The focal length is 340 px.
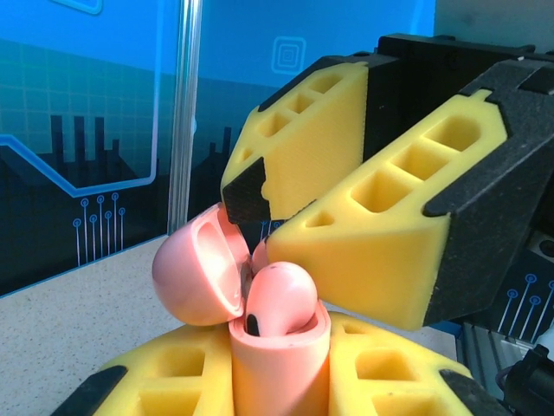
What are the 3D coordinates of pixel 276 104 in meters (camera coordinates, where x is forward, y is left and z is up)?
(0.116, 0.000, 0.035)

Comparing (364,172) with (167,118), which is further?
(167,118)

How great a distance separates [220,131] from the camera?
836mm

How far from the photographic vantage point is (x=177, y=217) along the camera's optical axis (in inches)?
36.15

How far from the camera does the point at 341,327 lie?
77 mm

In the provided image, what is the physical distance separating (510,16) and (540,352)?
377 mm

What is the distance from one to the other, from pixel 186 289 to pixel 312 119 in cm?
6.3

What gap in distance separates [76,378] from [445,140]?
19.96 inches

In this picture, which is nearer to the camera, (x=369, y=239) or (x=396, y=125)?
(x=369, y=239)

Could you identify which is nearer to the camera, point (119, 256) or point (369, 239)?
point (369, 239)

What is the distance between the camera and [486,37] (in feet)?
0.365

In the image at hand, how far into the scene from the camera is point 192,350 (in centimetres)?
7.0

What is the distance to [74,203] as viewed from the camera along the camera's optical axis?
2.173ft

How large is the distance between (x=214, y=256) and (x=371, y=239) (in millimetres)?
34

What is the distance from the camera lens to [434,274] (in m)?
0.068

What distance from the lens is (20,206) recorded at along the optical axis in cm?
57.2

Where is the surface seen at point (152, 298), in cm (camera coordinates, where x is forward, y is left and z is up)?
(61.0, 22.5, -16.5)

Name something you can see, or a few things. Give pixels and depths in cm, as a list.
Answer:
- pink earbud [281, 299]: 6.6 cm
- pink charging case [277, 368]: 6.1 cm
